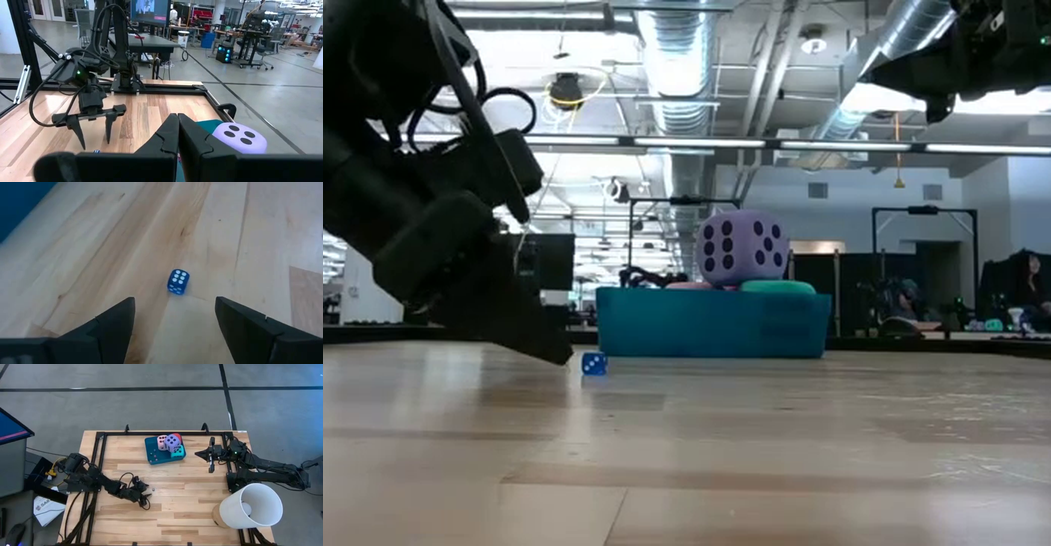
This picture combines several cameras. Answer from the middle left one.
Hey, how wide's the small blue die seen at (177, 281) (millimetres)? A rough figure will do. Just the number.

14

